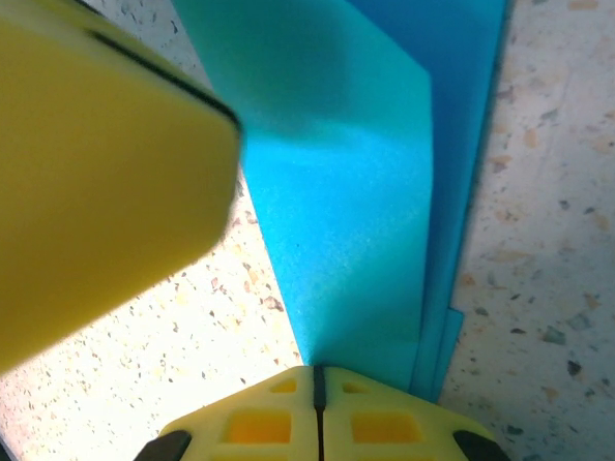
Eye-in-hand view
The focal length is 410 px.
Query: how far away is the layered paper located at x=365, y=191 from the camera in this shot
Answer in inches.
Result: Roughly 3.0in
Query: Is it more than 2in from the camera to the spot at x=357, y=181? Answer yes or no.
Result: Yes
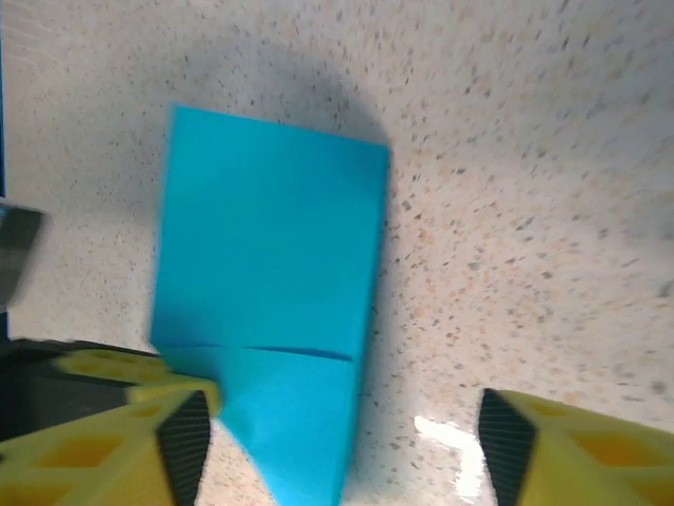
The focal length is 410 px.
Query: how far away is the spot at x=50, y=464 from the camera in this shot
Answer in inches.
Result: Roughly 2.5in
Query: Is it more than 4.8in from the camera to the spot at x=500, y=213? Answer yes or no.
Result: Yes
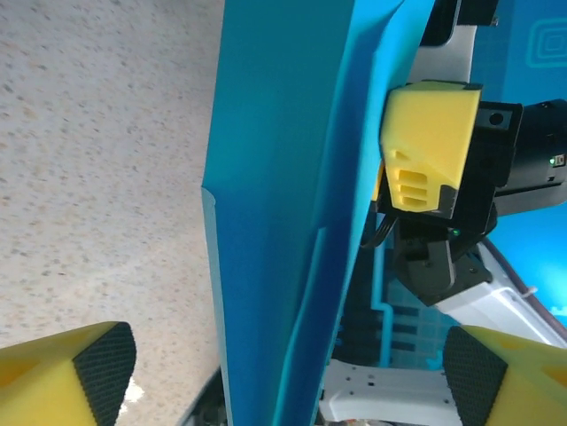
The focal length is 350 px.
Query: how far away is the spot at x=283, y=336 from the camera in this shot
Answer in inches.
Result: Roughly 3.8in
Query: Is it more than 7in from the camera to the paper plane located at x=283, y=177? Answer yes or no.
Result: No
